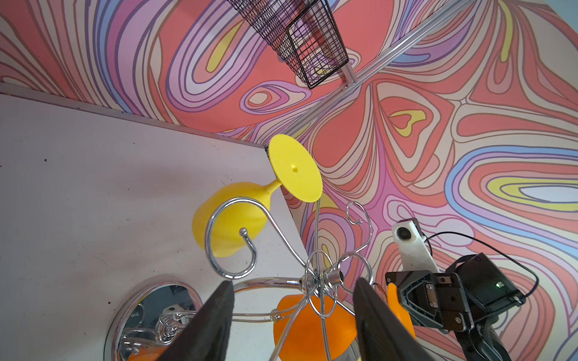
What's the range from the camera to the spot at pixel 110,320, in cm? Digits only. 30.2
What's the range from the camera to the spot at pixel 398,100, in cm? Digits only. 70.8
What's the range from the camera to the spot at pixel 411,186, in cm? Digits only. 68.1
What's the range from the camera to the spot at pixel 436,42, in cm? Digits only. 66.0
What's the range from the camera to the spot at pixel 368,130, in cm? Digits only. 75.6
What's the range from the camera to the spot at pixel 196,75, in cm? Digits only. 49.4
